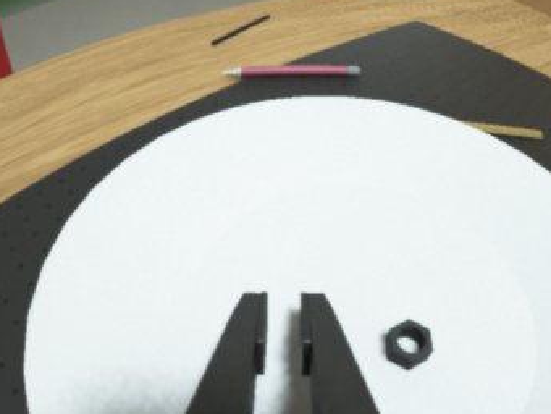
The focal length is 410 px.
Seen from the wrist camera, the point at (81, 188) sits off the gripper axis vertically, at 0.8 inches up.
Relative to the gripper's fingertips, the nut is positioned 1.6 inches to the right, 0.4 inches down and 0.1 inches back.
Before approaching the driver bit at pixel (228, 36), the arm must first move 1.7 inches to the left and 4.0 inches up.
